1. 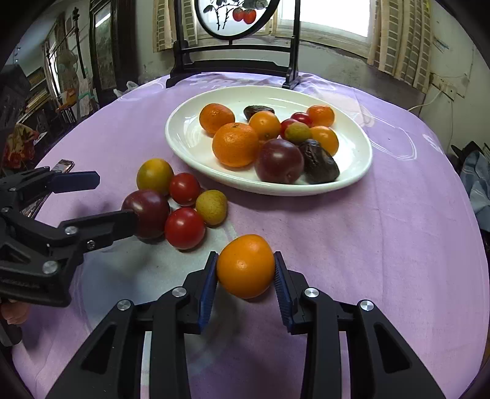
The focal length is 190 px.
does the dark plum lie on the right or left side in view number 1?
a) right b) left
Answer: b) left
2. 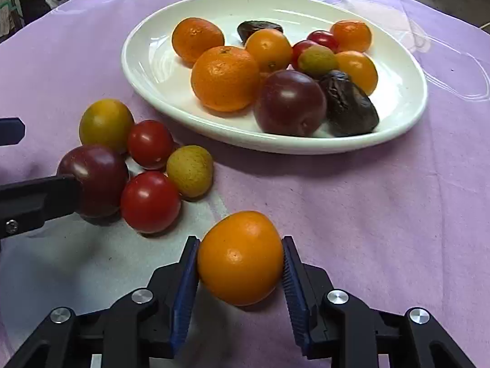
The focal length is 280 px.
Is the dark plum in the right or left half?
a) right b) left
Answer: b) left
